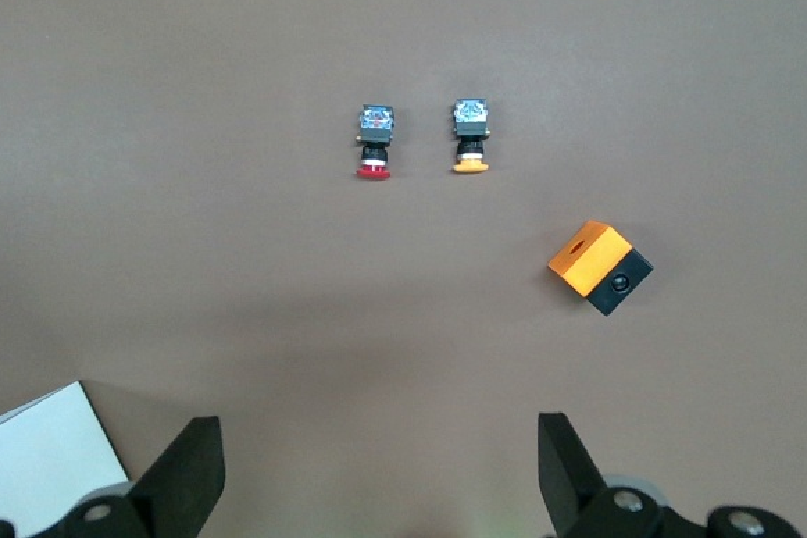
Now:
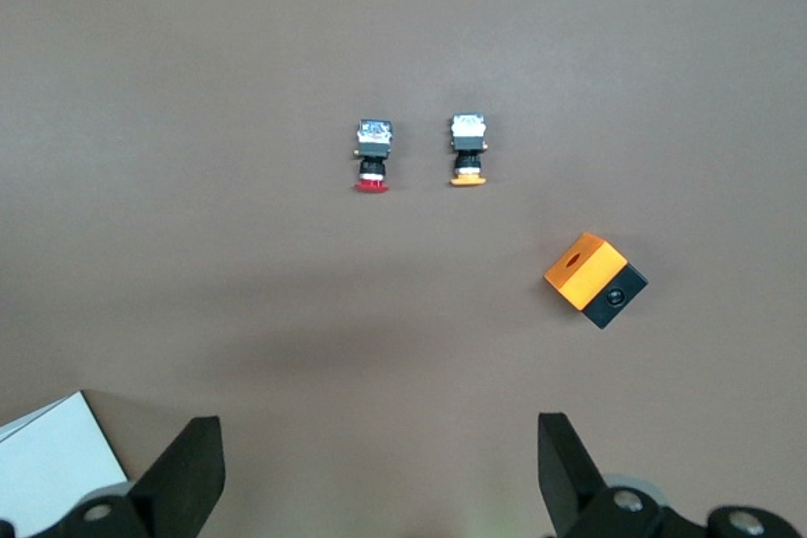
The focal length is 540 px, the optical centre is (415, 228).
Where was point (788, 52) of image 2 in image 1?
[793, 38]
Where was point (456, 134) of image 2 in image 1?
[458, 120]
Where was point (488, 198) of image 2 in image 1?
[490, 185]
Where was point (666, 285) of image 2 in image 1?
[671, 271]
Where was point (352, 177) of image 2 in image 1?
[353, 163]
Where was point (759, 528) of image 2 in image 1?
on the gripper
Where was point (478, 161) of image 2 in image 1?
[480, 148]
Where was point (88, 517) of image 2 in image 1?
on the gripper
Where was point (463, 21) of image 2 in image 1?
[465, 8]
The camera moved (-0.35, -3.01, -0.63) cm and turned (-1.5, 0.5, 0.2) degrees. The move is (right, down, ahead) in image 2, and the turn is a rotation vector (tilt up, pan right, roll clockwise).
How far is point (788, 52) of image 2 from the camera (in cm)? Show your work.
Match in image 1: (793, 38)
Lens distortion: small
Without the rotation = (793, 38) rotated by (1.5, -0.5, -0.2) degrees = (789, 22)
Disparity in y = 22 − 52 = -30 px
Pixels from centre = 22 − 228 = -206 px
Depth = (focal length × move down − pixels from centre × move ahead) / disparity = (540 × (-3.01) − (-206) × (-0.63)) / (-30) = (-1625.4 − 129.78) / (-30) = -1755.18 / (-30) = 58.5 cm
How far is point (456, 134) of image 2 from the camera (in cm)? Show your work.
Match in image 1: (458, 120)
Lens distortion: small
Without the rotation = (458, 120) rotated by (1.5, -0.5, -0.2) degrees = (453, 105)
Disparity in y = 105 − 134 = -29 px
Pixels from centre = 105 − 228 = -123 px
Depth = (focal length × move down − pixels from centre × move ahead) / disparity = (540 × (-3.01) − (-123) × (-0.63)) / (-29) = (-1625.4 − 77.49) / (-29) = -1702.89 / (-29) = 58.7 cm
